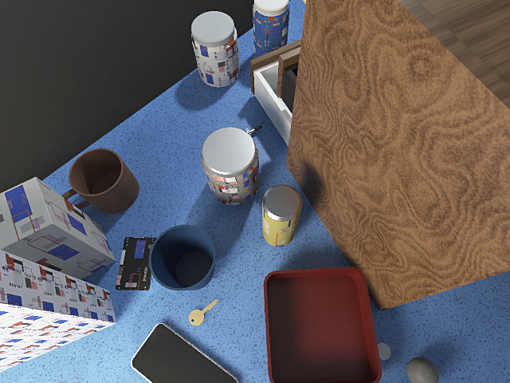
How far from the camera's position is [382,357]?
19.55 inches

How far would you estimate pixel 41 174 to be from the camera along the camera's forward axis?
0.85 metres

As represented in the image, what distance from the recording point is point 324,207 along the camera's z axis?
53.9 cm

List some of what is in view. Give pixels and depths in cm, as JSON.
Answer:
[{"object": "cup", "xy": [182, 258], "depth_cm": 56.0}, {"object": "box", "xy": [51, 230], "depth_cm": 40.5}]

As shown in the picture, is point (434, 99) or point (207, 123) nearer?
point (434, 99)

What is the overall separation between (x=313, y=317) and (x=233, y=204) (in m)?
0.22

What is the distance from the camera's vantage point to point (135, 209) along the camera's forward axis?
0.60m

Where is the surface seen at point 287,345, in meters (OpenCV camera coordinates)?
(0.047, 0.224, 0.505)

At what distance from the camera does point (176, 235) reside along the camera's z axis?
0.51 metres

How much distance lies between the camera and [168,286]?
45.7cm

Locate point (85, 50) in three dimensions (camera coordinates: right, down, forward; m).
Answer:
(-0.349, -0.290, 0.715)

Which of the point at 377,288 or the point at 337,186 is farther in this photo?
the point at 377,288

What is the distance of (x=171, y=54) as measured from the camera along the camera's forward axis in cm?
89.3

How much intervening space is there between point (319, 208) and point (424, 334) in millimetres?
239

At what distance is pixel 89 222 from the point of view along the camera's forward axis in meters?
0.54

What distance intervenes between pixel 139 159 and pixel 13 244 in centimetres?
28.5

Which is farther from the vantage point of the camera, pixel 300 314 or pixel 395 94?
pixel 300 314

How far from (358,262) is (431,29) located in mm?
362
